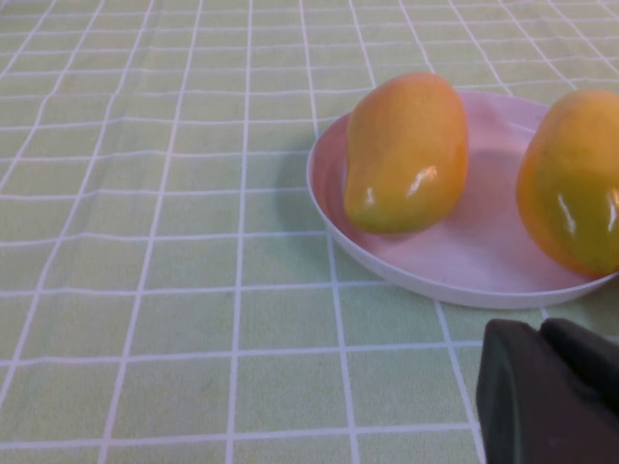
The yellow fruit @ [407, 134] is approximately 2.4 in in width.
